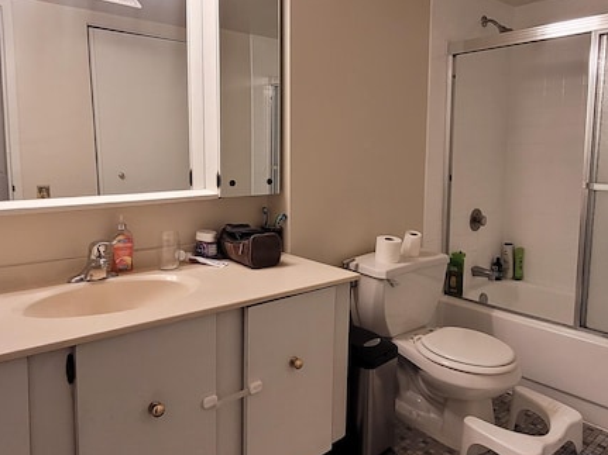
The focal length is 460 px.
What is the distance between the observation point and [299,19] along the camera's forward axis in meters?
1.75

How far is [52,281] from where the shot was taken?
1435mm

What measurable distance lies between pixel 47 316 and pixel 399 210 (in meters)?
1.60

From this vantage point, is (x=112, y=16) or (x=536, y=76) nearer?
(x=112, y=16)

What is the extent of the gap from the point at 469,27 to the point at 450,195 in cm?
95

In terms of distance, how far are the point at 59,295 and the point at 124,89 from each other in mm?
761

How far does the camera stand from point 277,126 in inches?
71.1

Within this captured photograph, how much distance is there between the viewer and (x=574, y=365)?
6.76 ft

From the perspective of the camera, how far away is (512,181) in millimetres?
2912

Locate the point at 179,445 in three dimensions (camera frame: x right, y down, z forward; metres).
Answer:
(-0.32, 0.56, 1.22)

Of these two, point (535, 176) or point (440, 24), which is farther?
point (535, 176)

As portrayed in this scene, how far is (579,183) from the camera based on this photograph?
260cm

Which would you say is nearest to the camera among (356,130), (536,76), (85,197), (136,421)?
(136,421)

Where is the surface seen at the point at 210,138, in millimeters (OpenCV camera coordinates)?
(-357, -342, 1739)

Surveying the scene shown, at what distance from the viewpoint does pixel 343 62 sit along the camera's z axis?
6.32 feet

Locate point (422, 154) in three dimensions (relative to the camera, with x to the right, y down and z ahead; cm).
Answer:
(62, -39, 237)

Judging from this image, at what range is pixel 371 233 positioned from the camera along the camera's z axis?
85.5 inches

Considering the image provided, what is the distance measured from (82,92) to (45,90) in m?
0.11

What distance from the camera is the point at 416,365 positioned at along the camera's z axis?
72.9 inches

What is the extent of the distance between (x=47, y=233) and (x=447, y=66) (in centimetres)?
206

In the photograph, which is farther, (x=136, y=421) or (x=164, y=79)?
(x=164, y=79)

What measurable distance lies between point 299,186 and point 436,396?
1.04 m

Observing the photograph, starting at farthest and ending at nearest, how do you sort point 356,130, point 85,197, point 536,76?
point 536,76 → point 356,130 → point 85,197
